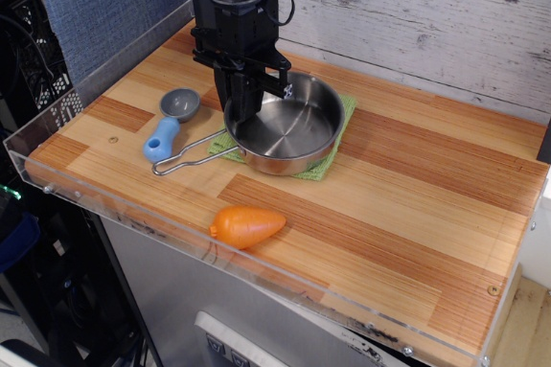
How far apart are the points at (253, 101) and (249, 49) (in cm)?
5.3
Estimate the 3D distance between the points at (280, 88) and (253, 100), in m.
0.047
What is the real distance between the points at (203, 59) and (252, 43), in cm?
5.9
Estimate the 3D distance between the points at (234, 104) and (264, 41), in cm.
6.6
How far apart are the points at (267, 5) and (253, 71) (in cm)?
5.2
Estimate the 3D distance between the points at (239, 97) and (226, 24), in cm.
6.1
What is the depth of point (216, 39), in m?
0.474
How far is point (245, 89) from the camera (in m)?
0.469
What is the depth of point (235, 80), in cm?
47.0
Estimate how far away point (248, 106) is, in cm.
48.4
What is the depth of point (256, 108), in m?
0.506
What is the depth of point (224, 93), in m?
0.490
